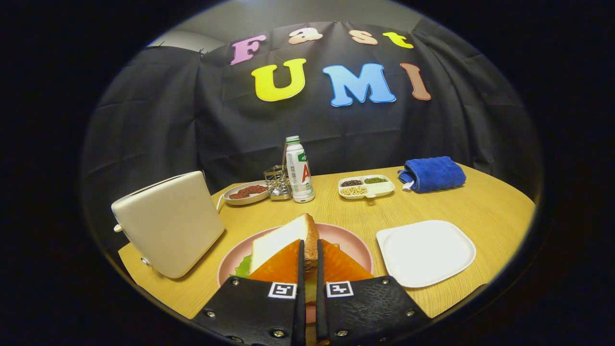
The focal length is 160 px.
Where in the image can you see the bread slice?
[281,240]

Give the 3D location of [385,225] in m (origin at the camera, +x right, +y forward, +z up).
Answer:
(0.148, 0.270, -0.115)

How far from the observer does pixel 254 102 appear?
0.714 metres

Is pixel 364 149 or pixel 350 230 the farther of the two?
pixel 364 149

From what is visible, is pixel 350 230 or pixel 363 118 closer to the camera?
pixel 350 230

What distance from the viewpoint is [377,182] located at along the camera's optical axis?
474mm

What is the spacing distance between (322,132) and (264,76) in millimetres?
522

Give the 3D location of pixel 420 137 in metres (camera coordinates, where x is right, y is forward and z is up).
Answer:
(0.603, 0.680, 0.241)

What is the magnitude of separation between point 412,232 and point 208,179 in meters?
1.048

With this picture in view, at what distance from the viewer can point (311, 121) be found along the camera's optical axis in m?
0.728

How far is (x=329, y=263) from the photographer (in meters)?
0.093

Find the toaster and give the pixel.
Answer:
(168,223)

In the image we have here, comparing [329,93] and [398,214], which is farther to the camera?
[329,93]

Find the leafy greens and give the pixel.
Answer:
(244,266)

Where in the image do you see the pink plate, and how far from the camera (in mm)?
(350, 242), 215 mm

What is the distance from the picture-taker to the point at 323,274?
0.077m

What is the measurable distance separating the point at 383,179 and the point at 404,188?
3.74 inches

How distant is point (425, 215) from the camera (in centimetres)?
25.9

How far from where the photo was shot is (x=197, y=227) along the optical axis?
0.215m

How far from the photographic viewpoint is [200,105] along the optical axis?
0.700 m

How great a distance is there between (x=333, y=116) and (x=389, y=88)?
38.8 centimetres
